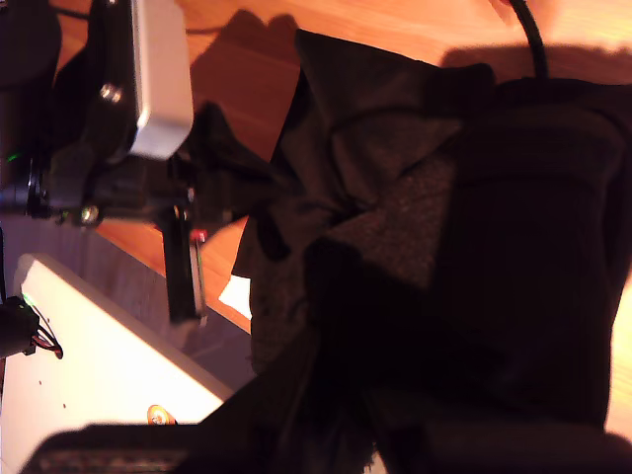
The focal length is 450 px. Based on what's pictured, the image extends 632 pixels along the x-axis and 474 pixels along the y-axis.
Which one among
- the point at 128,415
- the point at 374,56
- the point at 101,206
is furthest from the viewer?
the point at 128,415

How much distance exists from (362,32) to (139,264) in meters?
0.320

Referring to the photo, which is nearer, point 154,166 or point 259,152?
point 154,166

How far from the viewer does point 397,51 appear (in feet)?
0.969

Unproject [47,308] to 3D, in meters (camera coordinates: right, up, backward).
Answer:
(-0.328, -0.086, -0.541)

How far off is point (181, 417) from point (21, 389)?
0.300m

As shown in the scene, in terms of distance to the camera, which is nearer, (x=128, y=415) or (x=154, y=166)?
(x=154, y=166)

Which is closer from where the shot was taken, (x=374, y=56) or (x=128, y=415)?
(x=374, y=56)

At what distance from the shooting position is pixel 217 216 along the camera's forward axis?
246mm

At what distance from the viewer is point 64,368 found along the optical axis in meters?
0.540

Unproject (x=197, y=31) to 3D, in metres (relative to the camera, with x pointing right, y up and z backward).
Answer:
(-0.103, 0.171, -0.375)

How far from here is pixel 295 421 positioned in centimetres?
8.5

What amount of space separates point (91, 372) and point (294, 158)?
0.376 metres

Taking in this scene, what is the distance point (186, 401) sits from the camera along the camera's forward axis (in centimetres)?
44.5

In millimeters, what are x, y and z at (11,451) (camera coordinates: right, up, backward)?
(-449, -311, -645)

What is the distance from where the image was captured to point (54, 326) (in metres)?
0.538

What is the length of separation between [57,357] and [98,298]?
103 mm

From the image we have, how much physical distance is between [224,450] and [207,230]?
0.204 meters

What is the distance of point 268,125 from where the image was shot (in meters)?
0.354

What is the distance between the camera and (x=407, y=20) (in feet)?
0.948

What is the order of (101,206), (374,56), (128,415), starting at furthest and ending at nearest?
(128,415), (374,56), (101,206)

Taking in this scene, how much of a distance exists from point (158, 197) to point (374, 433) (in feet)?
0.576

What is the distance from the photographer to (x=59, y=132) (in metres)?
0.181
